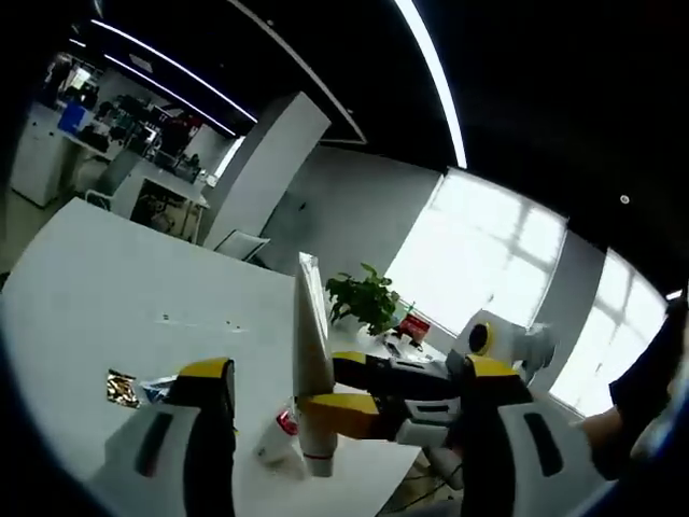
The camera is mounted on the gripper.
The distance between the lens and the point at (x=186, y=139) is 2829 mm.
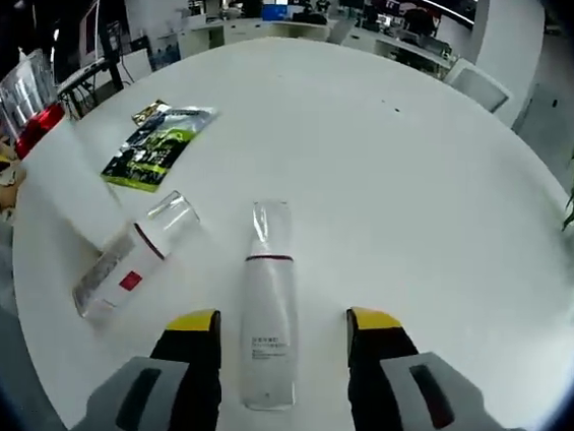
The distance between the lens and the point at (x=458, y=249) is 148 mm.
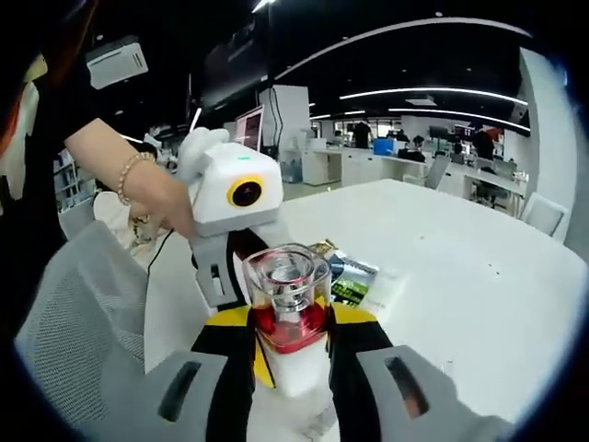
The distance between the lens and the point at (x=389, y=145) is 2401 mm.
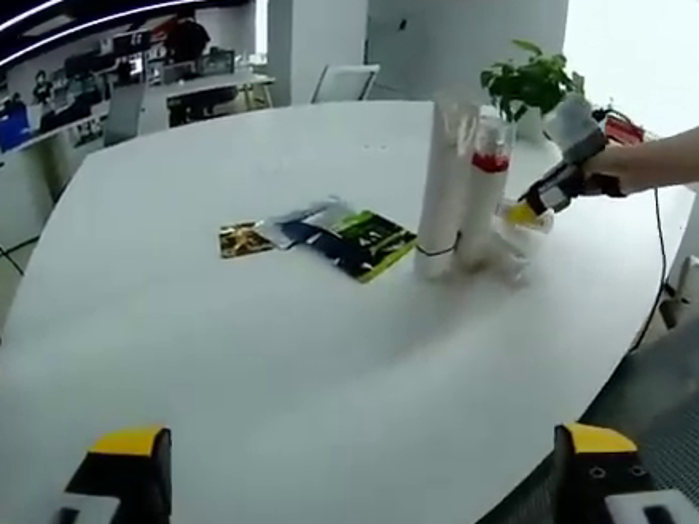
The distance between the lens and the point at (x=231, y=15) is 4800 mm.
